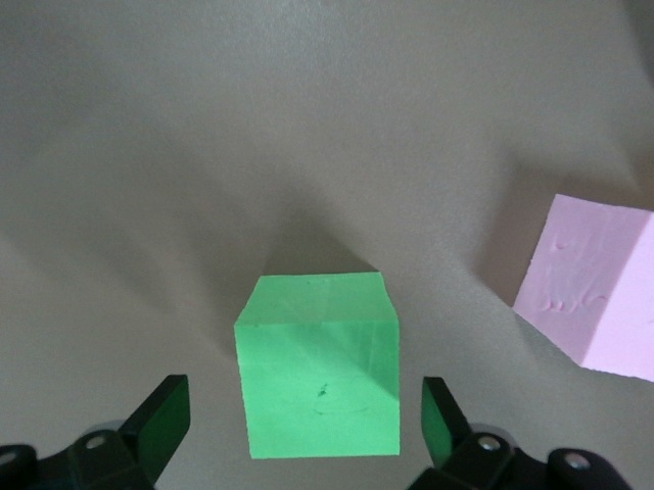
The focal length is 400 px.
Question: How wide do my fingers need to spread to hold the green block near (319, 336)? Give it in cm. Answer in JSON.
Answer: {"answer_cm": 5.8}

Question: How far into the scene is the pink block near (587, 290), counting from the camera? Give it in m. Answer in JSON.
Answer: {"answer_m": 0.159}

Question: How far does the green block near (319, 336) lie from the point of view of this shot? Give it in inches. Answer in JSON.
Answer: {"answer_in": 5.6}

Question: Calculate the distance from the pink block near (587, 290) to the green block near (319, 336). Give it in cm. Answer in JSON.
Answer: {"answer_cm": 11.0}

